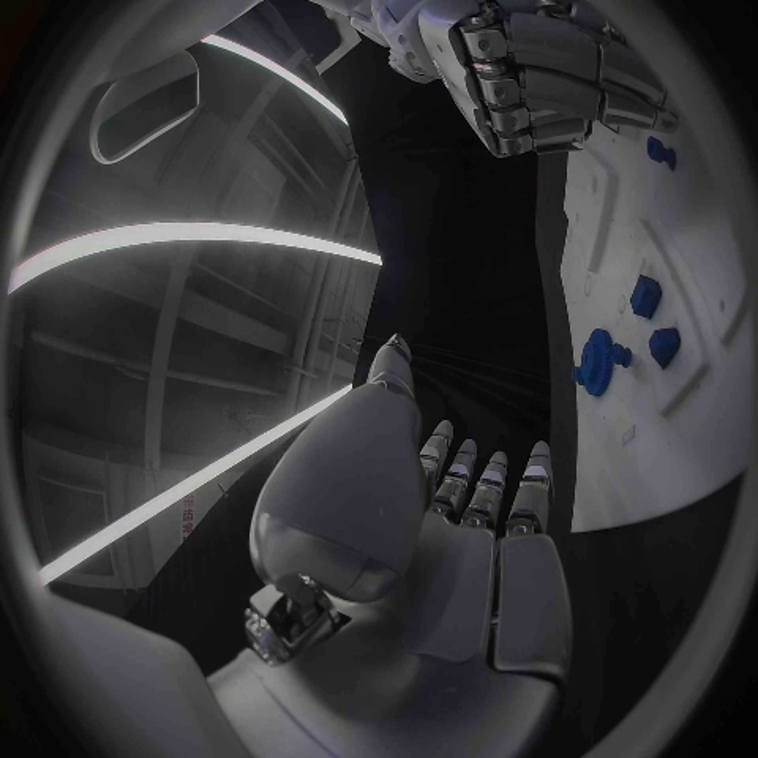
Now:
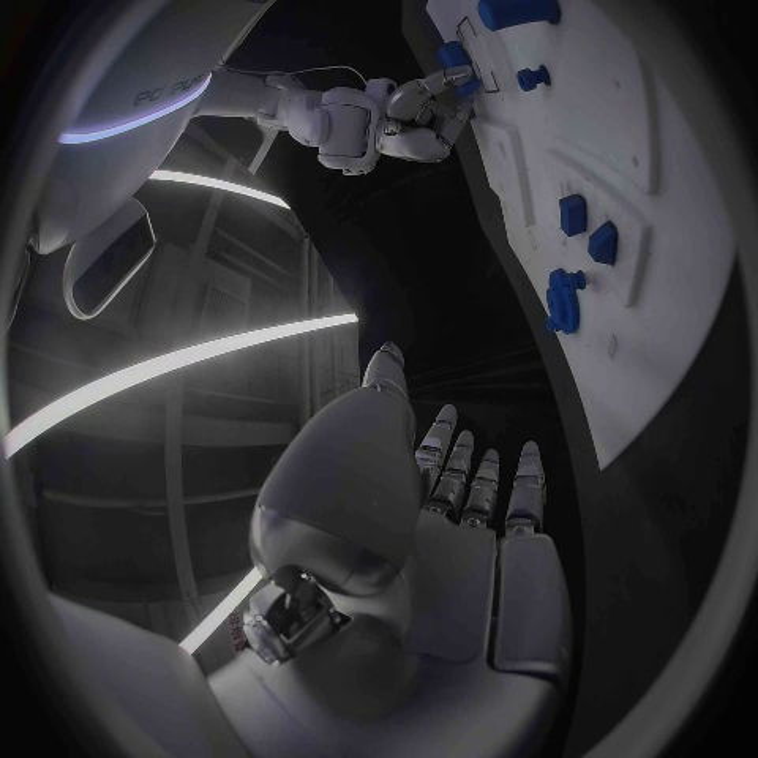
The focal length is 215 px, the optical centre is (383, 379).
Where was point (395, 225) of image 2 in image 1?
[448, 190]
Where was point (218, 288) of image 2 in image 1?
[252, 174]
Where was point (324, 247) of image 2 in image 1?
[370, 177]
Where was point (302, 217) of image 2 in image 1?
[356, 137]
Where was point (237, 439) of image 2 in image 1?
[232, 330]
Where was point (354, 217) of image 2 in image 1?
[410, 162]
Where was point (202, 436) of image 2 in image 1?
[199, 315]
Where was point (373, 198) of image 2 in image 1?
[435, 153]
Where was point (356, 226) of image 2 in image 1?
[408, 172]
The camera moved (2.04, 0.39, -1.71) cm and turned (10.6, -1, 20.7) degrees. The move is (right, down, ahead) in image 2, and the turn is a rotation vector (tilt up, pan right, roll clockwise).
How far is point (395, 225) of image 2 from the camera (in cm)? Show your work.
Match in image 1: (448, 190)
Lens distortion: too large to triangulate
Depth ≈ 105.9 cm
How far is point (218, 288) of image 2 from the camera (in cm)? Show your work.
Match in image 1: (252, 174)
Lens distortion: too large to triangulate
Depth ≈ 188.9 cm
